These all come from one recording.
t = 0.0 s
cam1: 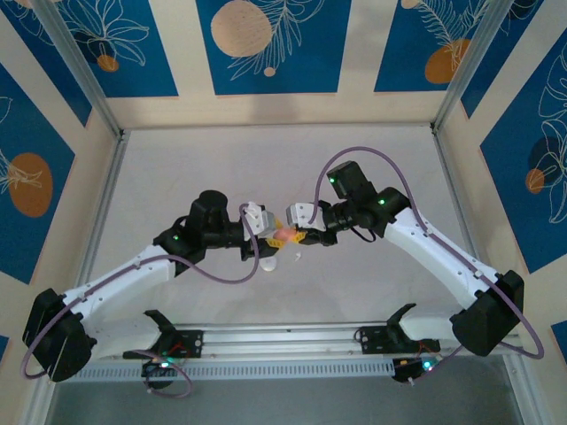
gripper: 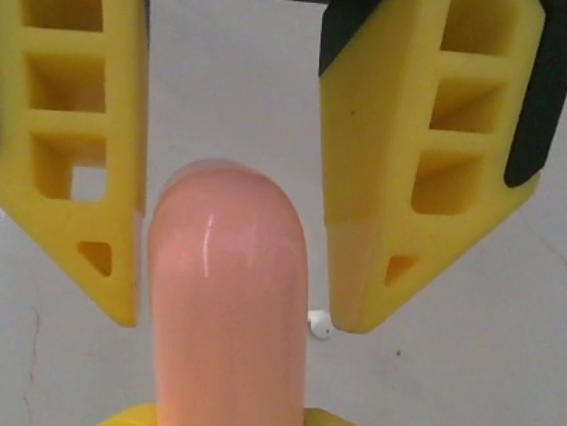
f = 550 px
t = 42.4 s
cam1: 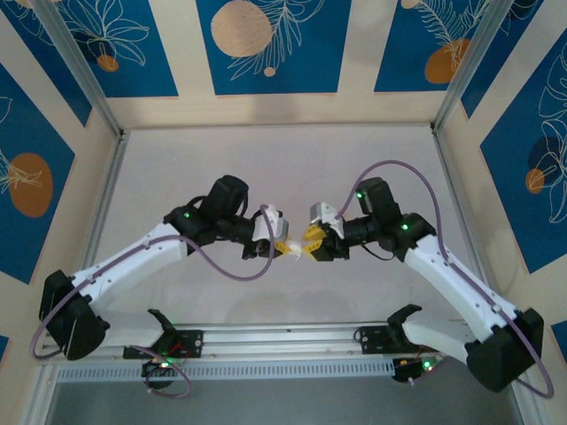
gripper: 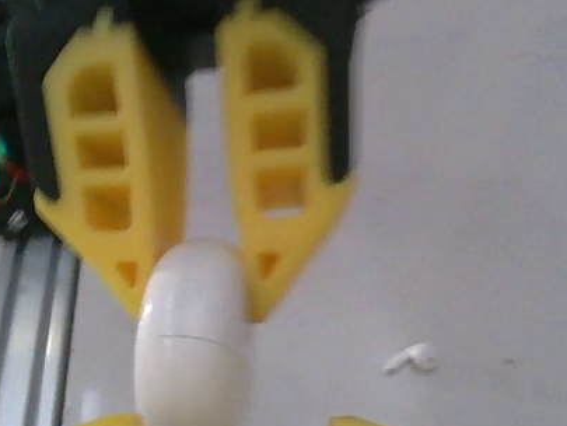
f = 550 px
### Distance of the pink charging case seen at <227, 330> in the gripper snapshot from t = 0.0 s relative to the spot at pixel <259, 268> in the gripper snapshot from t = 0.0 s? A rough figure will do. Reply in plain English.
I'd say 8 mm.

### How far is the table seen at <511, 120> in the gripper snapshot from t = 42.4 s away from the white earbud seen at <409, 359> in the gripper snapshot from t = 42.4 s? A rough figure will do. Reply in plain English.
Just about 259 mm.

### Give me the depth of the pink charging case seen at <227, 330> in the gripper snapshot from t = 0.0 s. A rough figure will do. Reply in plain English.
About 64 mm from the camera.

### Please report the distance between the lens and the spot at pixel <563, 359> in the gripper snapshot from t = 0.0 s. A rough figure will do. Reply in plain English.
Roughly 374 mm from the viewpoint.

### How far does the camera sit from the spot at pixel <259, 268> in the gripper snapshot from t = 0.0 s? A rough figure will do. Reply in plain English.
That's 64 mm.

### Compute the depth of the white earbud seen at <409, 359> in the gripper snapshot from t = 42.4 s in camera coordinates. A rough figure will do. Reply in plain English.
349 mm.

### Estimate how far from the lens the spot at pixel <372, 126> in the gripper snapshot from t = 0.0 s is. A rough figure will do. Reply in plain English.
I'd estimate 93 mm.

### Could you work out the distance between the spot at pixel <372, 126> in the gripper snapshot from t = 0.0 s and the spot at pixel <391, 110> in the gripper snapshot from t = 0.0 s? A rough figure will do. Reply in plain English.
~7 mm

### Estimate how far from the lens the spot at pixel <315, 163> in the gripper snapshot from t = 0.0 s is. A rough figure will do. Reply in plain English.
It's 390 mm away.

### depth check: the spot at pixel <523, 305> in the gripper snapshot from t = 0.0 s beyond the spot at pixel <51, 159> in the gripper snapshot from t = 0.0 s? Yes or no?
yes

